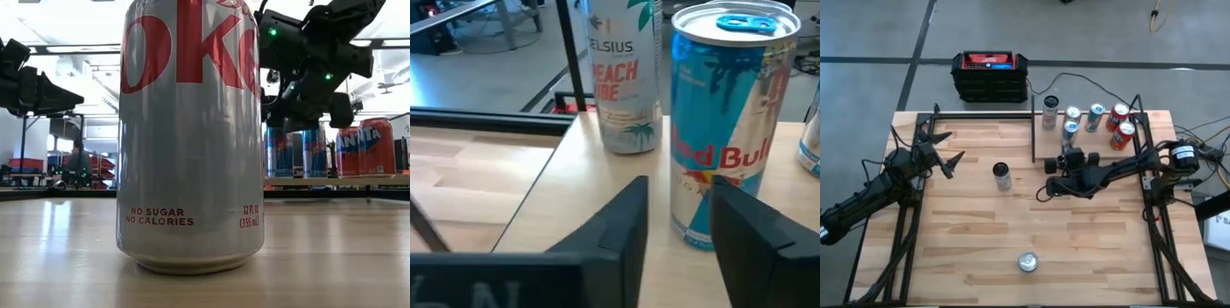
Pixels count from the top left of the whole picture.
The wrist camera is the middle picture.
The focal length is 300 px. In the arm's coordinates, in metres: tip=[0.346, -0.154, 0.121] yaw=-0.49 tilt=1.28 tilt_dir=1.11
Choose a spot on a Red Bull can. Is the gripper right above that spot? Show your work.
Red Bull can: pixel (730, 125)
Where the gripper would land: (685, 301)
Gap right in the image ≈ 0.022 m
Gap up in the image ≈ 0.031 m
Image right, in the arm's axes = (cos(yaw), sin(yaw)) = (cos(-0.49), sin(-0.49)) = (0.882, -0.471)
Image up, in the arm's axes = (-sin(yaw), cos(yaw)) = (0.471, 0.882)
Move = gap right × image right + gap up × image up = 0.022 × (0.882, -0.471) + 0.031 × (0.471, 0.882) = (0.034, 0.017) m
Target = tip + move = (0.346, -0.154) + (0.034, 0.017) = (0.380, -0.137) m
Length of the move = √(0.034² + 0.017²) = 0.038 m
Lined up (within 0.02 m)? 0.038 ≥ 0.02, so no
